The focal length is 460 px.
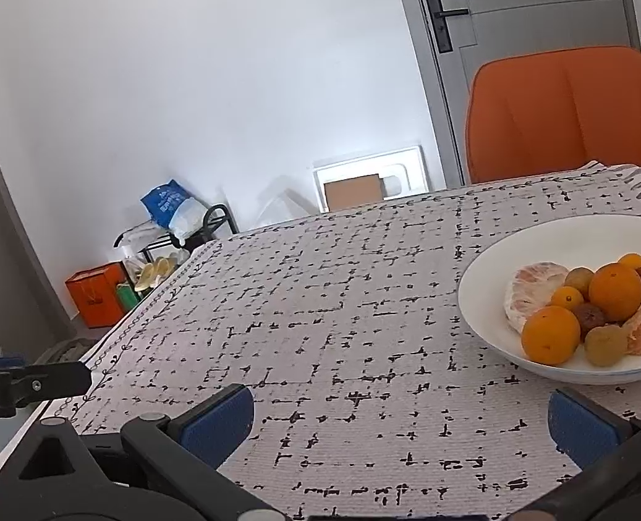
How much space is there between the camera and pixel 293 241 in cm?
63.2

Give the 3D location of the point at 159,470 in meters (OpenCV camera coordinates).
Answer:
(-0.029, 0.035, 0.070)

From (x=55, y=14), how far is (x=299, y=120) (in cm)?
157.5

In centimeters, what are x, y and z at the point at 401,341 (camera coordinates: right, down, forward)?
(6.3, 6.4, 35.6)

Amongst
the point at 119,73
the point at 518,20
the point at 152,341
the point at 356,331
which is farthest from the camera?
the point at 119,73

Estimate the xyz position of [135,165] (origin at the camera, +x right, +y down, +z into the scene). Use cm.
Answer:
(-97.1, -48.8, 222.4)

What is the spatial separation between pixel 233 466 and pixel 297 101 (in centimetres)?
177.0

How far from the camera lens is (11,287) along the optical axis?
2362mm

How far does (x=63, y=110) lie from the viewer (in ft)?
7.17

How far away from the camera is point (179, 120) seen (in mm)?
2053

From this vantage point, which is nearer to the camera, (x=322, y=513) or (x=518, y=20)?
(x=322, y=513)

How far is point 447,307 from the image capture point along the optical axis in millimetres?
374

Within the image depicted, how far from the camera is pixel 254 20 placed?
1748 millimetres

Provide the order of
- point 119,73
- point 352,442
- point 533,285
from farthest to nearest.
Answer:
point 119,73 → point 533,285 → point 352,442

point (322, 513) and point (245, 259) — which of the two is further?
point (245, 259)

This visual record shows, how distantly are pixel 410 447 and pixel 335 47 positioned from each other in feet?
5.74

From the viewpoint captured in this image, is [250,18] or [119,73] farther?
[119,73]

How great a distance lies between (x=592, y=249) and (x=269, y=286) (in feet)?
1.12

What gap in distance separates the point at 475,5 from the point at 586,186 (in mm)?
1337

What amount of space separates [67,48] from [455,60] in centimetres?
197.0

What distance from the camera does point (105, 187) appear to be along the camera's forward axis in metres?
2.33

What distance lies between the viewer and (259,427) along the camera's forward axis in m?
0.32

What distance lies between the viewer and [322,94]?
71.83 inches
